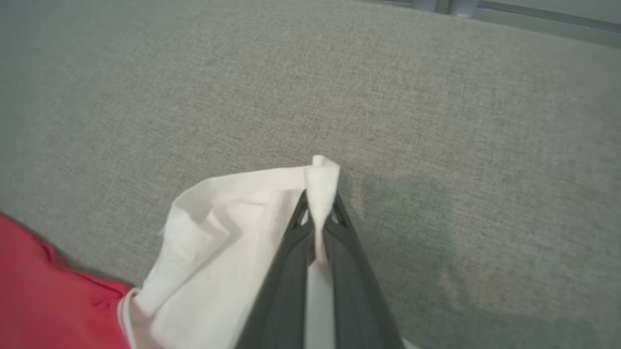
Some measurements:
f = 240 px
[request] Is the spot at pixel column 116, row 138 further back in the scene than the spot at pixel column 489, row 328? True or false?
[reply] True.
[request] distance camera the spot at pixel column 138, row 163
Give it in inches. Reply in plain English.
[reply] The depth of the spot at pixel column 138, row 163 is 5.6 inches.
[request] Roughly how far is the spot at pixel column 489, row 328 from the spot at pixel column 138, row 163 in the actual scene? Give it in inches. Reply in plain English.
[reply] Taking depth into account, the spot at pixel column 489, row 328 and the spot at pixel column 138, row 163 are 7.7 inches apart.
